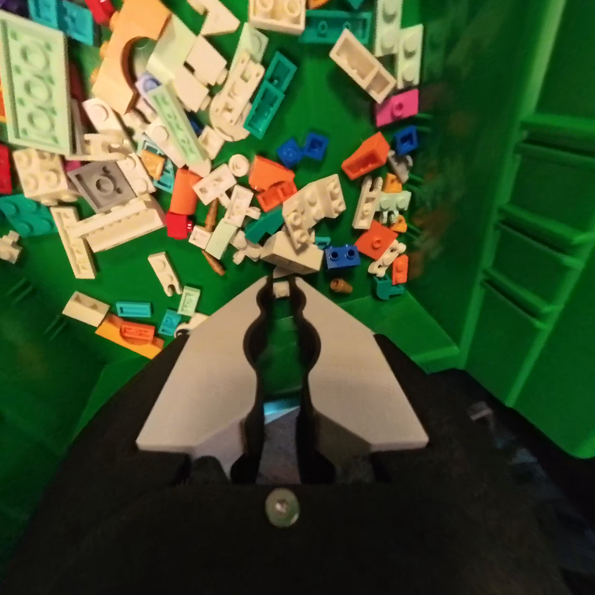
The surface at (384, 416) and the blue two-stud brick at (342, 256) differ in depth, and the closer of them is the surface at (384, 416).
Checking the surface at (162, 454) against the surface at (285, 294), the farther from the camera turns out to be the surface at (285, 294).
Of the green bin at (444, 319) and the surface at (62, 169), the more remote from the camera is the green bin at (444, 319).
A string stretched from the green bin at (444, 319) to the surface at (162, 454) would measure 13.0 cm.
